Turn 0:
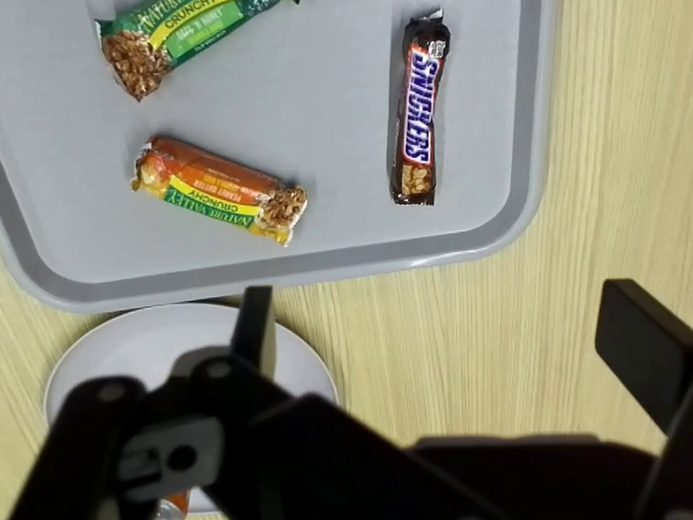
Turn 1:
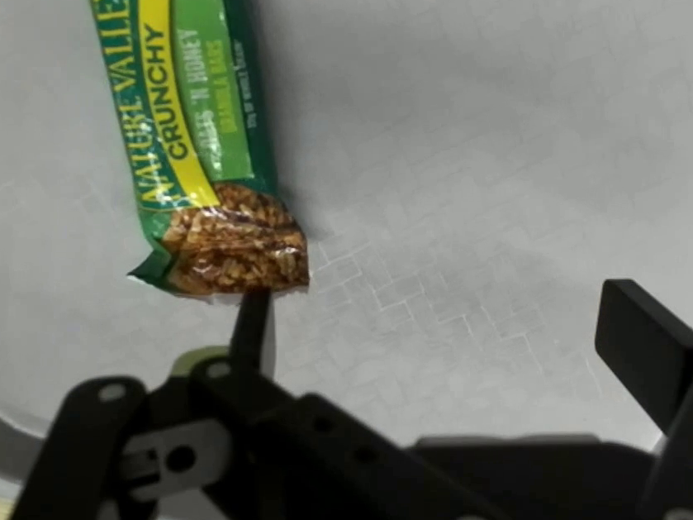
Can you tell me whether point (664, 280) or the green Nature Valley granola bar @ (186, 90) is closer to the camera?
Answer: The green Nature Valley granola bar @ (186, 90).
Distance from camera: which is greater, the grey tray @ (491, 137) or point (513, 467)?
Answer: The grey tray @ (491, 137).
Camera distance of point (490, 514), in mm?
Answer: 76 millimetres.
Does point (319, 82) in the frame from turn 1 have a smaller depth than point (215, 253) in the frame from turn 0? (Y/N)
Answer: Y.
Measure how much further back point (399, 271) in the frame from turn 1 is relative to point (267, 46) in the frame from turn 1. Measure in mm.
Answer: 31 millimetres.
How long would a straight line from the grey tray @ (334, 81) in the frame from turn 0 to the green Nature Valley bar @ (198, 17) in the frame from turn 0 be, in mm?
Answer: 103 millimetres.
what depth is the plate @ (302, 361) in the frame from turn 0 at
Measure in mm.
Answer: 545 millimetres.
